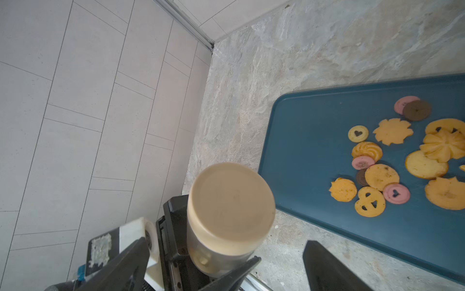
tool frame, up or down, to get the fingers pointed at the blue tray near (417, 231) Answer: Down.
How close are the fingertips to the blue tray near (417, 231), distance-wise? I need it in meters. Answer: 0.340 meters.
